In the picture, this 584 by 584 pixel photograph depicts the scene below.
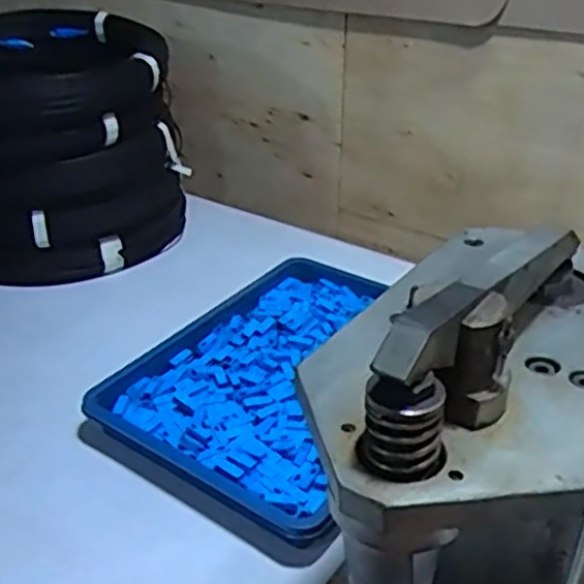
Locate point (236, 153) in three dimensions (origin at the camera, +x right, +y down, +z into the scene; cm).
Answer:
(-8.5, -20.9, 114.6)

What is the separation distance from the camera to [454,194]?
3.104 ft

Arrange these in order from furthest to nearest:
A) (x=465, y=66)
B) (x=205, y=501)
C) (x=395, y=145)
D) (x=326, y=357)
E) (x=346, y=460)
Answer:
1. (x=395, y=145)
2. (x=465, y=66)
3. (x=205, y=501)
4. (x=326, y=357)
5. (x=346, y=460)

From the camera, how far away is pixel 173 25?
103.0 cm

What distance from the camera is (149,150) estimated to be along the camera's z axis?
0.846m

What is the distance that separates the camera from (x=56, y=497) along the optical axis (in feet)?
1.885

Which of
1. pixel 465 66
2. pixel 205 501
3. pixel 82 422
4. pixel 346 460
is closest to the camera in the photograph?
pixel 346 460

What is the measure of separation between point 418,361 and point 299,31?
78.9 centimetres

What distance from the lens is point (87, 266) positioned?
0.845 metres

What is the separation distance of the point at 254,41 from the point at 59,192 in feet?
1.202

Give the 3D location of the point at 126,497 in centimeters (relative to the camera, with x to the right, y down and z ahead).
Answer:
(-12.8, 15.9, 57.3)

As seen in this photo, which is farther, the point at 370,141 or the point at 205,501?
the point at 370,141

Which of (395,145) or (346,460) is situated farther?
(395,145)

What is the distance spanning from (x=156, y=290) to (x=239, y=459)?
0.306m

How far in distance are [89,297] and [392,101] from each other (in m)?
0.438

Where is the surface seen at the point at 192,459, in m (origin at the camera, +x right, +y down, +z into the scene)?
(-0.079, 0.132, 0.591)

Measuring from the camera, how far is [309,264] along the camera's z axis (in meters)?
0.834

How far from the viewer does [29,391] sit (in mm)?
695

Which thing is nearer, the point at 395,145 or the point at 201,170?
the point at 395,145

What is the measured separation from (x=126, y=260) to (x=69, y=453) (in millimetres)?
315

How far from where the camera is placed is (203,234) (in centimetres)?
94.7

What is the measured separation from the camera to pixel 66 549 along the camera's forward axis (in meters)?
0.529

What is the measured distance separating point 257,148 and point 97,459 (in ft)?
2.026
